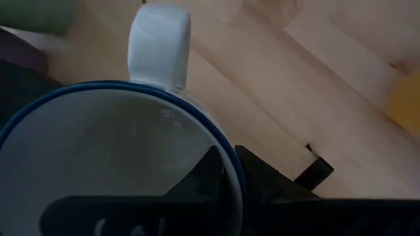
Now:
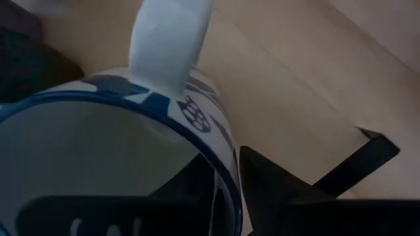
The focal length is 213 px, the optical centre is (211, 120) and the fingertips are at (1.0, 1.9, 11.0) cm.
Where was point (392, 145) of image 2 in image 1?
[330, 166]
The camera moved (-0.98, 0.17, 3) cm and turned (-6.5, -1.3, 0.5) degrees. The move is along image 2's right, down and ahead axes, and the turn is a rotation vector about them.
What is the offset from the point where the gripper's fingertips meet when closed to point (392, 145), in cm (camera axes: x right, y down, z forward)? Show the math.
Match in image 1: (330, 166)
Lens distortion: small
Corrected for the turn = (330, 166) rotated by (6.5, 1.3, -0.5) degrees = (335, 141)
Disparity in x = 335 - 392 = -57 px
Pixels from centre = 335 - 211 = 124 px
Depth = (focal length × move right - pixels from centre × move ahead) / disparity = (213 × (-0.98) - 124 × 3) / (-57) = (-208.74 - 372) / (-57) = -580.74 / (-57) = 10.2 cm
Right of the camera = (x - centre x) × depth / focal length = (392 - 211) × 10.2 / 213 = 8.7 cm
Down from the camera = (y - centre y) × depth / focal length = (145 - 120) × 10.2 / 213 = 1.2 cm
Offset = (right, down, depth) - fingertips = (8.7, 1.2, 10.2) - (1.0, 1.9, 11.0) = (7.7, -0.7, -0.8) cm
Between the fingers? no
